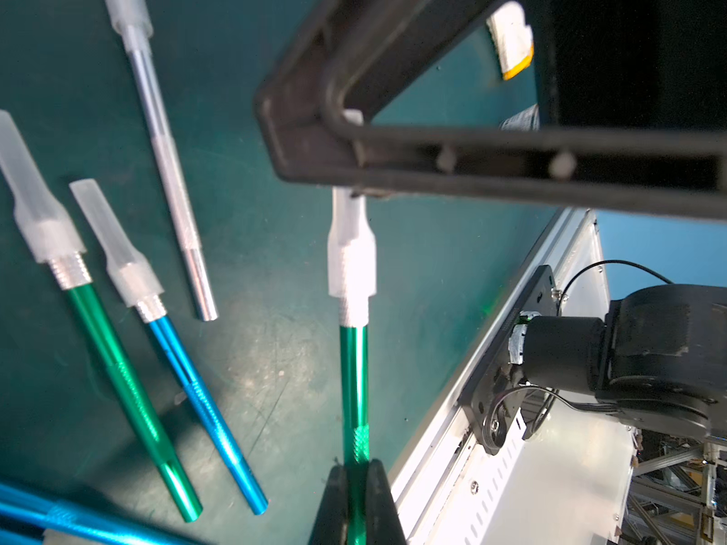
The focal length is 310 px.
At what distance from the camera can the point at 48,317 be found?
3.74 inches

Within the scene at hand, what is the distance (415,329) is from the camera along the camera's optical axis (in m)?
0.21

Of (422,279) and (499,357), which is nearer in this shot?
(422,279)

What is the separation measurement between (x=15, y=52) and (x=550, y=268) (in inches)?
15.61

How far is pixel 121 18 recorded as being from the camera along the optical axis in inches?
4.29

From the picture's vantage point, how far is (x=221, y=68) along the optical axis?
0.438 feet

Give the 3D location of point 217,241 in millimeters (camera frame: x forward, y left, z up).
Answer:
(129, 63, 12)

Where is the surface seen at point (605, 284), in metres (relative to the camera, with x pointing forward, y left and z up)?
(0.488, -0.377, -0.019)

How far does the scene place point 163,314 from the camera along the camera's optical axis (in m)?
0.11

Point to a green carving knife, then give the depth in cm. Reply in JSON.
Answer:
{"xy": [353, 378], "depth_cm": 8.5}

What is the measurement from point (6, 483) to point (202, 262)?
8.5cm

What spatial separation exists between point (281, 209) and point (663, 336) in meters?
0.25

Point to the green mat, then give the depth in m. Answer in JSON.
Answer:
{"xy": [17, 71], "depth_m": 0.094}

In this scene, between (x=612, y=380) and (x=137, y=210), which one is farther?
(x=612, y=380)

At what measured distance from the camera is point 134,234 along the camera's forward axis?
111mm

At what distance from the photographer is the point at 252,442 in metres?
0.14

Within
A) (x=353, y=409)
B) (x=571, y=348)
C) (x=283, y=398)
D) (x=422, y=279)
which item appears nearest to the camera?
(x=353, y=409)

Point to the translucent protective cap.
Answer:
(350, 245)

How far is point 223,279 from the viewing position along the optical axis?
130 mm

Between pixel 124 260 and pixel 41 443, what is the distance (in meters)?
0.06
